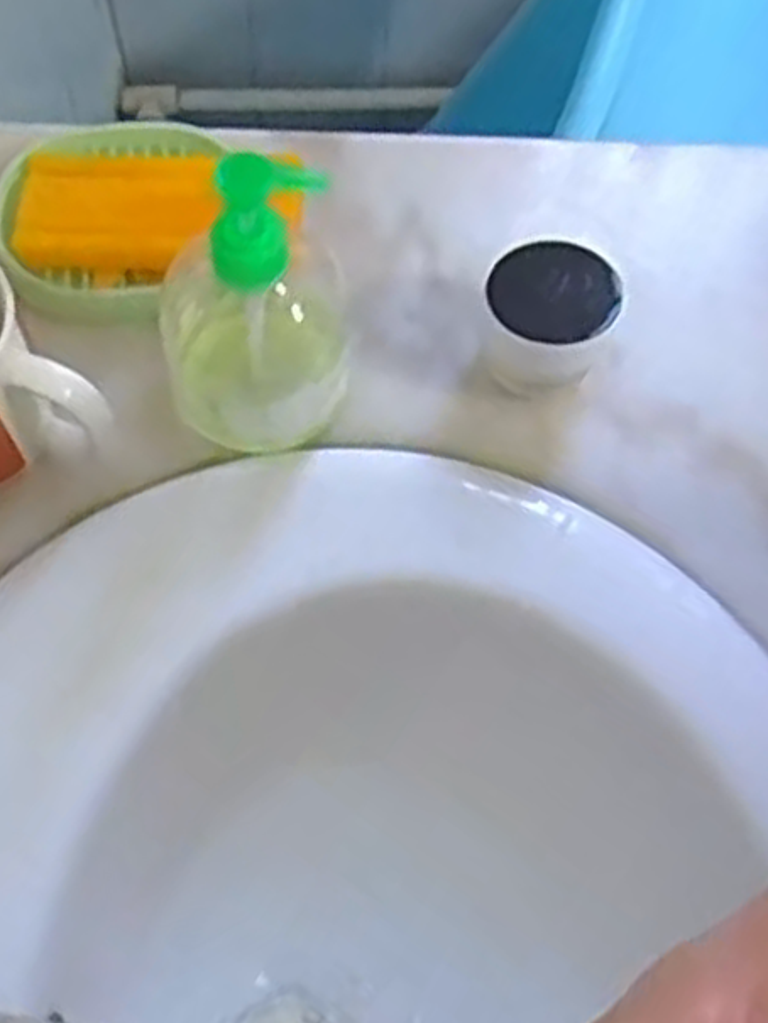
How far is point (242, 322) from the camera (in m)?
0.477
